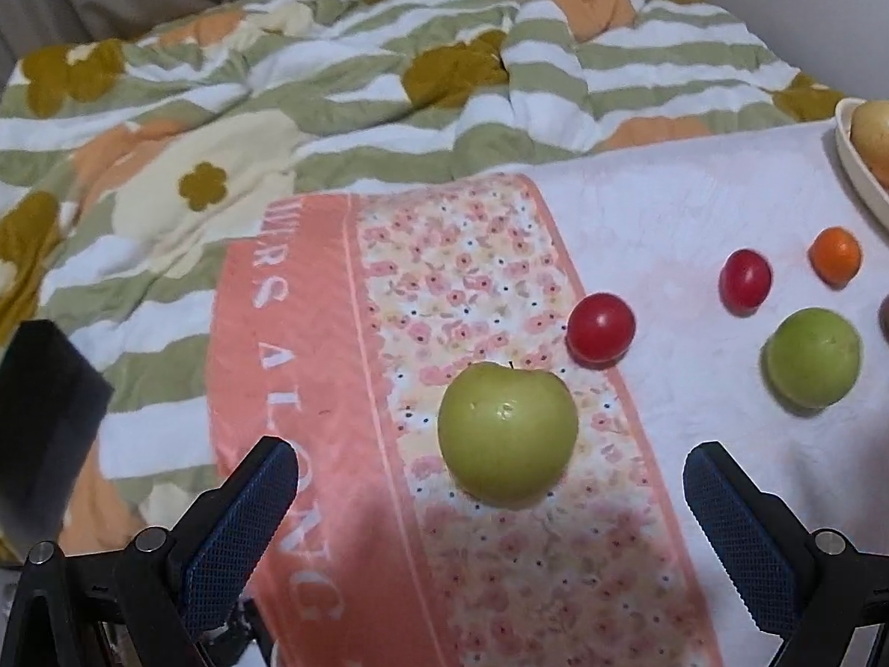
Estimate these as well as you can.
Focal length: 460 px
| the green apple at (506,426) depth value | 0.156 metres |
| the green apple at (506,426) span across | 0.051 metres |
